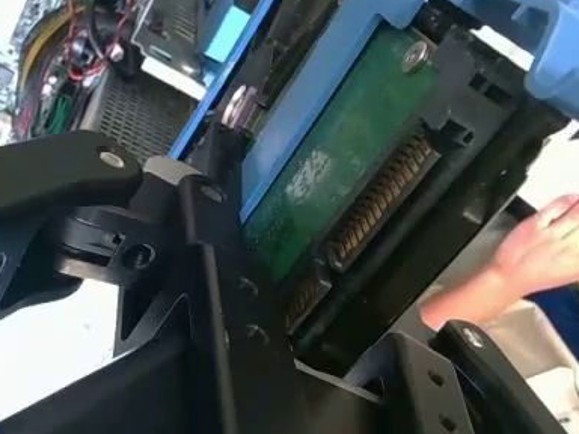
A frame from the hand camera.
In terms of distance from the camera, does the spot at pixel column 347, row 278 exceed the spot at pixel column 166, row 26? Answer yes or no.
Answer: No
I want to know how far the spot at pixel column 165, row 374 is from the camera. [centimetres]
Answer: About 7.8 cm
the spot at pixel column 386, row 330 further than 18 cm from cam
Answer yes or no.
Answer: No
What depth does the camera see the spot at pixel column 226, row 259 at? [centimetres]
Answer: About 9.5 cm
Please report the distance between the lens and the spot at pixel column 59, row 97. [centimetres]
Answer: About 38.6 cm
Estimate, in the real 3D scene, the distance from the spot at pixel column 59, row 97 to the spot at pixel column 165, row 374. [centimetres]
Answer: About 35.2 cm
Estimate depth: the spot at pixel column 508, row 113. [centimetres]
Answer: About 9.2 cm
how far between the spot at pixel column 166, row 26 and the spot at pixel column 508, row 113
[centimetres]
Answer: About 21.9 cm
